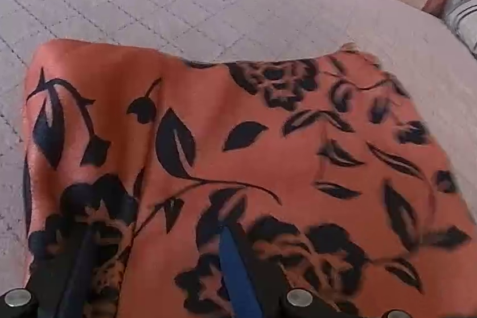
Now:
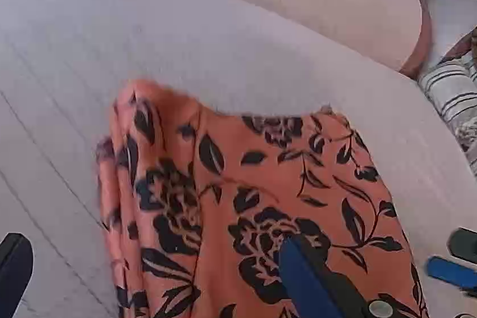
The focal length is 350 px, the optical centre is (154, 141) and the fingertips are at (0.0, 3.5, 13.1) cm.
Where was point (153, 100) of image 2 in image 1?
[81, 72]
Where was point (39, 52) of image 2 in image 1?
out of view
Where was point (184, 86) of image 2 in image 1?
[155, 42]
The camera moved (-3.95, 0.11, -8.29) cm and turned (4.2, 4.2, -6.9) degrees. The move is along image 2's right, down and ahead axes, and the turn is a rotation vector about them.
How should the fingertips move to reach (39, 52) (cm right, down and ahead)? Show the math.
Same point in image 1: out of view, so can't triangulate
Estimated depth: about 28.4 cm
Right of the camera: about -10.0 cm
Down from the camera: about -7.7 cm
Offset = (right, down, depth) - fingertips = (-10.0, -7.7, 28.4) - (0.0, 3.5, 13.1) = (-10.0, -11.2, 15.3) cm
Between the fingers? no
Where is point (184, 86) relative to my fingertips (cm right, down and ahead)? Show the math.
Same point in image 1: (155, 42)
Lens distortion: small
With the camera's turn undone = (155, 42) rotated by (-4.2, -4.2, 6.9) degrees = (140, 68)
Parallax in x = 140 - 184 = -44 px
Pixels from centre = 140 - 154 = -14 px
Depth = (focal length * move right - pixels from centre * move ahead) / parallax = (350 * (-3.95) - (-14) * (-8.29)) / (-44) = (-1382.5 - 116.06) / (-44) = -1498.56 / (-44) = 34.1 cm
Right of the camera = (x - centre x) * depth / focal length = (184 - 154) * 34.1 / 350 = 2.9 cm
Down from the camera = (y - centre y) * depth / focal length = (86 - 141) * 34.1 / 350 = -5.4 cm
Offset = (right, down, depth) - fingertips = (2.9, -5.4, 34.1) - (0.0, 3.5, 13.1) = (2.9, -8.9, 21.0) cm
Between the fingers? no
